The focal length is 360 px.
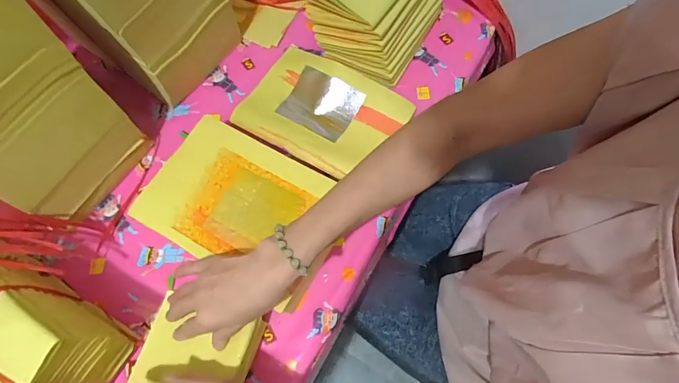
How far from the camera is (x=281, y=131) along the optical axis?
20.01 inches

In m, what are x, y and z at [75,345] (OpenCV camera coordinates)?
(-0.249, 0.145, 0.343)

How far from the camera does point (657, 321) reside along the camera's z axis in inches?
7.28

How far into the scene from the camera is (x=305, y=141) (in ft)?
1.643

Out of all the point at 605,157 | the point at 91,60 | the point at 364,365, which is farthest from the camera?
the point at 364,365

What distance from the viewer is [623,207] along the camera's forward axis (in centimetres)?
21.9

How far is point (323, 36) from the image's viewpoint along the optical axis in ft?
1.698

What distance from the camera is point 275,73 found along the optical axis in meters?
0.552

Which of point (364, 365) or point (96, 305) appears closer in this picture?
point (96, 305)

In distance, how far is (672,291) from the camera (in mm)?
181

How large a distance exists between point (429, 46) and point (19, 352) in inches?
23.68

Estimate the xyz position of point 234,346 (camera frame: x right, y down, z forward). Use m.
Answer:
(-0.112, 0.165, 0.391)

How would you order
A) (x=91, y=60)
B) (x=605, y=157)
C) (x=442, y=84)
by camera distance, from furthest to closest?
(x=91, y=60) > (x=442, y=84) > (x=605, y=157)

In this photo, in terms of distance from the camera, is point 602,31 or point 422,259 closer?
point 602,31

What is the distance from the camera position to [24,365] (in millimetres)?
314

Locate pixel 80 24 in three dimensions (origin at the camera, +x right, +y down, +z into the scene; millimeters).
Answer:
(-327, -211, 462)

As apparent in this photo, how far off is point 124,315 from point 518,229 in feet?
1.519

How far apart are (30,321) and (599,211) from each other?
46.3 cm

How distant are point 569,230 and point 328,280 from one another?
27.4 cm

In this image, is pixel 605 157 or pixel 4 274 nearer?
pixel 605 157

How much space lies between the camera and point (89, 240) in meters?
0.490

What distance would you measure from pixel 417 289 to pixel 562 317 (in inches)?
15.15

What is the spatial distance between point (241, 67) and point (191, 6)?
0.106 metres
